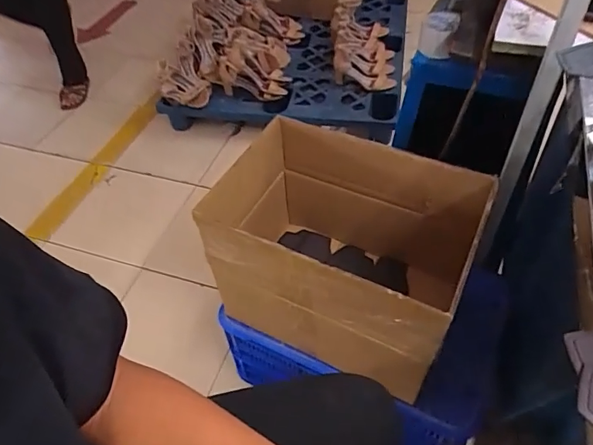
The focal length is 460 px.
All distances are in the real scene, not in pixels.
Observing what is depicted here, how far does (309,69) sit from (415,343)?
5.074 ft

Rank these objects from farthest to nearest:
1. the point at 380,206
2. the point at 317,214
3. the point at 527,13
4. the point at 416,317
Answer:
1. the point at 317,214
2. the point at 380,206
3. the point at 527,13
4. the point at 416,317

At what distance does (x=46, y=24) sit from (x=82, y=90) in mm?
326

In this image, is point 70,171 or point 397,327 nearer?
point 397,327

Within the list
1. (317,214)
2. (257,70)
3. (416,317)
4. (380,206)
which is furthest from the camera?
(257,70)

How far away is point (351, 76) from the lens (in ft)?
6.309

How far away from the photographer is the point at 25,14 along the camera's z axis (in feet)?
7.050

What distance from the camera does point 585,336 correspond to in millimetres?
434

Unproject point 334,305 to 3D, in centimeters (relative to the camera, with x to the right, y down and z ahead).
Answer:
(6.2, 13.8, 75.4)

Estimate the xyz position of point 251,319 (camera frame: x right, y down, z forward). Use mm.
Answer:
(-98, 208, 981)

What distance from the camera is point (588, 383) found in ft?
1.316

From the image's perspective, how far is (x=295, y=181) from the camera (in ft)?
3.512

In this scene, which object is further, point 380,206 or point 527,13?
point 380,206

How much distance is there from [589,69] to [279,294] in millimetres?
572

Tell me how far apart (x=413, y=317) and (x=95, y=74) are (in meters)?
2.240

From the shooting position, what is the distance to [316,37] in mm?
2178

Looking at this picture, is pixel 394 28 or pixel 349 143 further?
pixel 394 28

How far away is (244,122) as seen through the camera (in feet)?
6.155

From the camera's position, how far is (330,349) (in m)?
0.878

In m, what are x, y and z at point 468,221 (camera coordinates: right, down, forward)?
(0.341, -0.003, 0.905)

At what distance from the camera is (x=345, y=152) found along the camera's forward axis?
0.921 m

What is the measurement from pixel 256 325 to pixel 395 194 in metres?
0.408

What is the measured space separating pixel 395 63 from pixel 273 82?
1.705 ft
